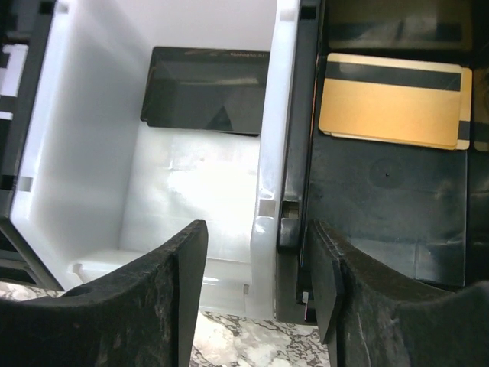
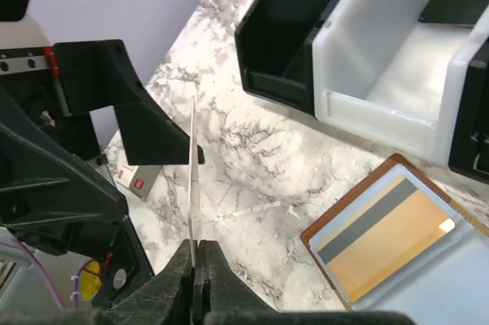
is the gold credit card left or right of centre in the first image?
Right.

